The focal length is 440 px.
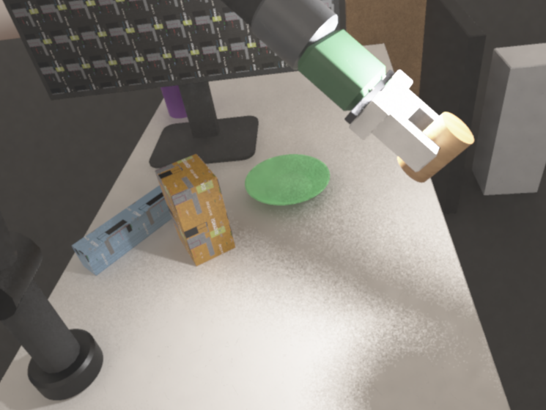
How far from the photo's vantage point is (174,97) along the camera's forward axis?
1.014m

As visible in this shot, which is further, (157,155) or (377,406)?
(157,155)

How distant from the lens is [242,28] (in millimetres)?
784

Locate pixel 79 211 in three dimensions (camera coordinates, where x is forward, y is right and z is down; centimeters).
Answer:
(241.2, -106.1, 3.6)

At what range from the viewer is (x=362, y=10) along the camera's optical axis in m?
2.240

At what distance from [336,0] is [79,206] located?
2.103m

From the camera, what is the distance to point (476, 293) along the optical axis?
5.464ft

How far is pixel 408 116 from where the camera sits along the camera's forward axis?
1.209 feet

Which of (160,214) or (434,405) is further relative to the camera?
(160,214)

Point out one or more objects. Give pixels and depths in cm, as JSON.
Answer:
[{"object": "monitor", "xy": [149, 53], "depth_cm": 81.8}, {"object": "plate", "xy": [287, 179], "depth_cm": 79.3}, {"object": "box", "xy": [196, 208], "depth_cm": 60.5}]

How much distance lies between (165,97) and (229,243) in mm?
505

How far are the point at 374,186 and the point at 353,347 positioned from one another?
1.024 feet

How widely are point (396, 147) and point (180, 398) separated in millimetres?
369

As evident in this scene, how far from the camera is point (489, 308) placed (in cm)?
160.7

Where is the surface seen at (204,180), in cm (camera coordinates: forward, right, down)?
(59.5, -9.2, -3.4)

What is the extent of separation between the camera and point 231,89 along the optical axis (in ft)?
3.731

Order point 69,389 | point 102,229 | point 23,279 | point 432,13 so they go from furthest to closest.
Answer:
point 432,13, point 102,229, point 69,389, point 23,279

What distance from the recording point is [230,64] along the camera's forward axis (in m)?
0.827
